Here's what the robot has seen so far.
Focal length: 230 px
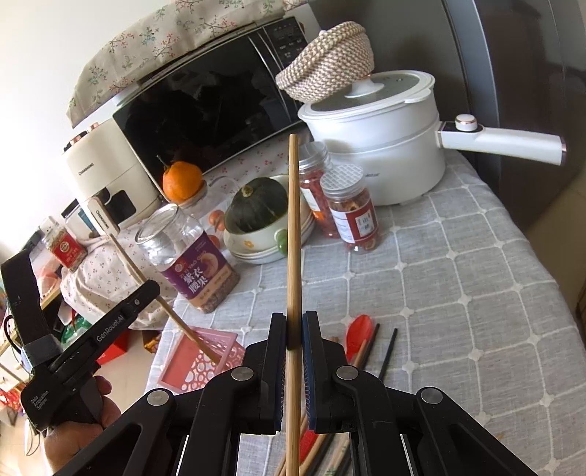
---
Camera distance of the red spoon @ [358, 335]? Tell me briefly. I'd say 29 cm.
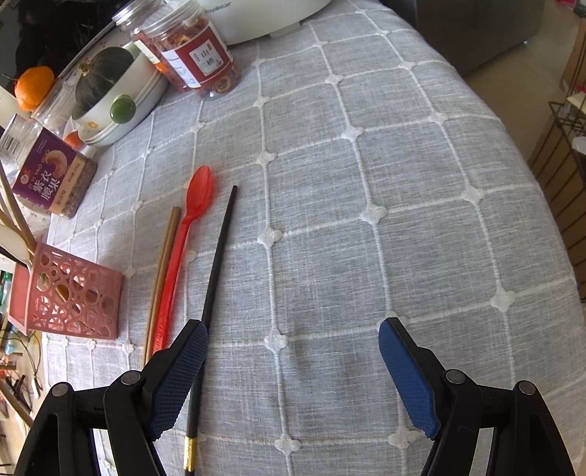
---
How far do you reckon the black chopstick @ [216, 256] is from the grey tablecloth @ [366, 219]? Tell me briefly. Straight line: 11 cm.
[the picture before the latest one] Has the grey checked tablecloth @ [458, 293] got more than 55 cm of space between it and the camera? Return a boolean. false
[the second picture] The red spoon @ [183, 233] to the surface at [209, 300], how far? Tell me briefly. approx 6 cm
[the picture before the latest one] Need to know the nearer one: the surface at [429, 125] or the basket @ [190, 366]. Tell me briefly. The basket @ [190, 366], by the look of it.
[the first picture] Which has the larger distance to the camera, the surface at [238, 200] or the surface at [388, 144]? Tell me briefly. The surface at [238, 200], by depth.
